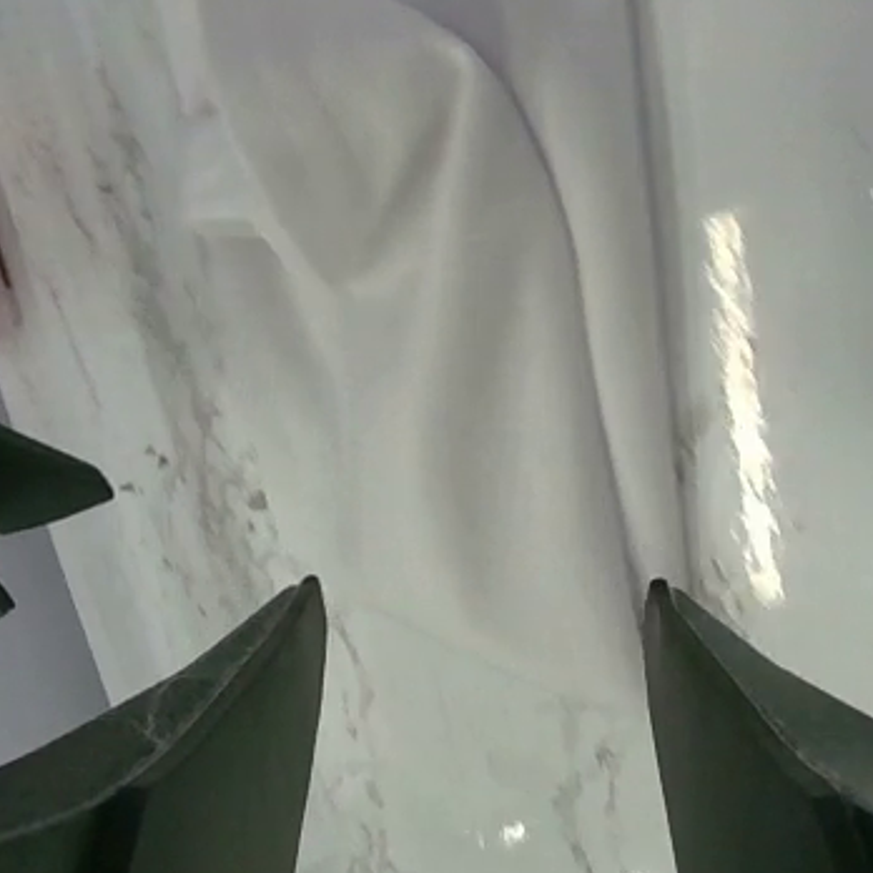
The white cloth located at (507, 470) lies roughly 8 centimetres from the fingertips.
